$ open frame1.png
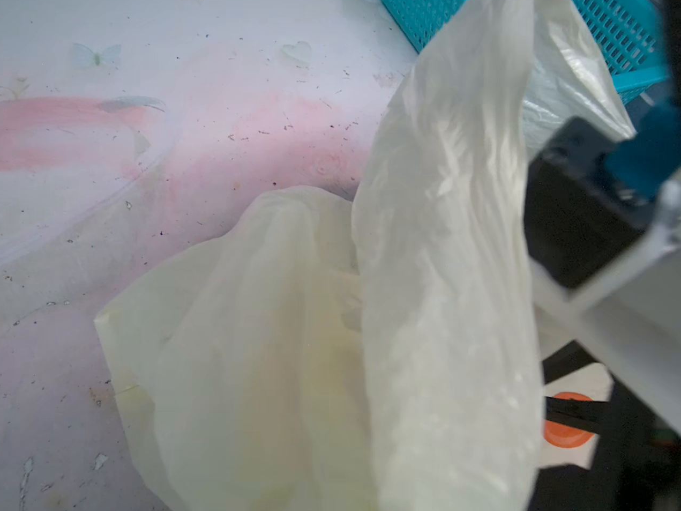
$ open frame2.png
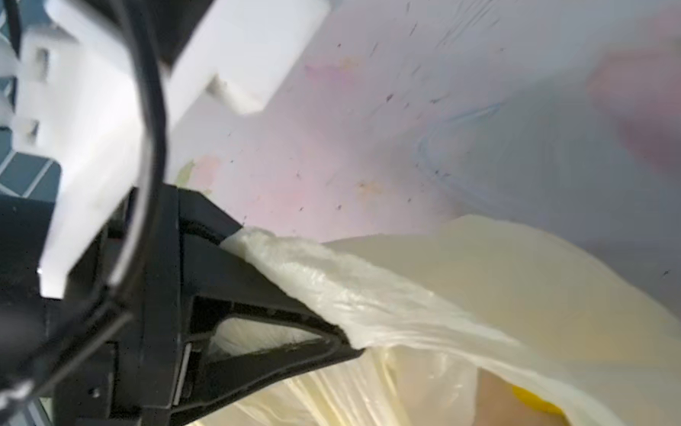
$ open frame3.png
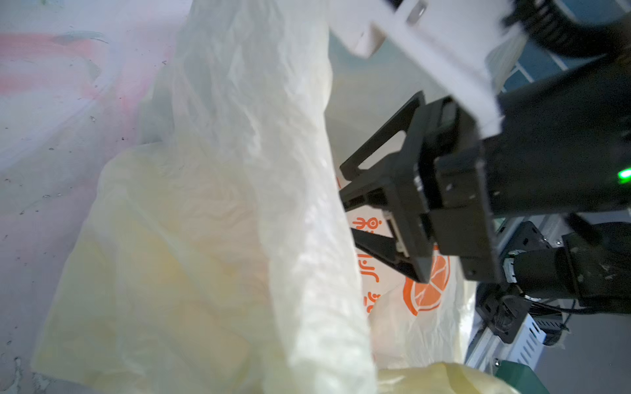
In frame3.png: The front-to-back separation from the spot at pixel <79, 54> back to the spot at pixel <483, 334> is 4.7 centimeters.
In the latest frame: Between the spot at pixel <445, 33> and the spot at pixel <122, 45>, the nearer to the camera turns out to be the spot at pixel <445, 33>.
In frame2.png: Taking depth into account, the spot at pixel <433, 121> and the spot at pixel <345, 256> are 34.2 centimeters apart.
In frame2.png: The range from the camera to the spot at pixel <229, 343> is 15.2 centimeters.
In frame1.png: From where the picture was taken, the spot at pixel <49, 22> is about 40.2 centimeters away.
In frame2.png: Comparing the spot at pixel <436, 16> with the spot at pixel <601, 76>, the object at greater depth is the spot at pixel <436, 16>.
